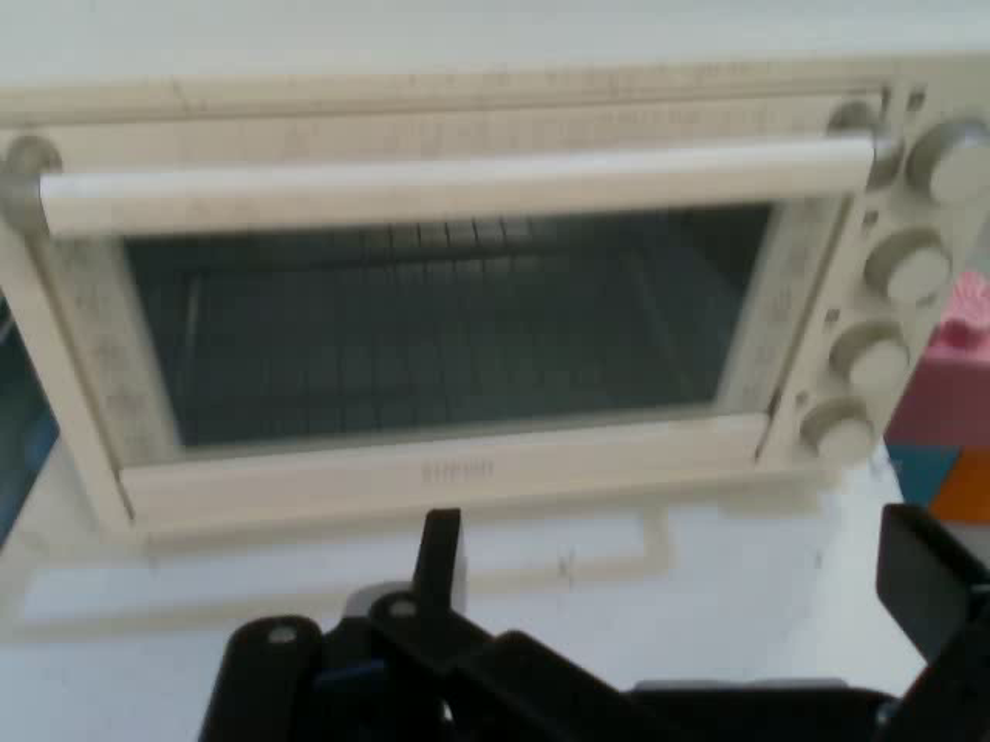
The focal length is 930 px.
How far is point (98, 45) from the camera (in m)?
0.400
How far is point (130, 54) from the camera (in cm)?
39.5
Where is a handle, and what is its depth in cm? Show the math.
Position in the image: (450, 178)
Edges: (44, 207), (868, 167)
Apparent span = √((868 − 44)² + (207 − 167)²) = 825 px
True span ≈ 32.9 cm
Distance from the camera = focal length × true span ÷ apparent span = 930 × 32.9 ÷ 825 = 37.1 cm
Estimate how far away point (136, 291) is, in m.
0.465
